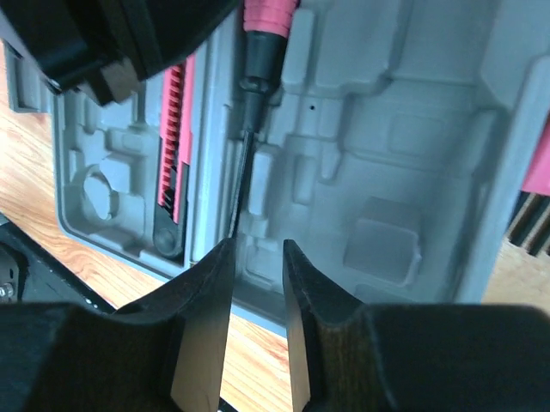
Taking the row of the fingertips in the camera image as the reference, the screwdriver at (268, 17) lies above it.
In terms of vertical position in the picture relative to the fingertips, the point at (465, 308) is further down.
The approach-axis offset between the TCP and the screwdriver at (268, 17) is 62 millimetres.
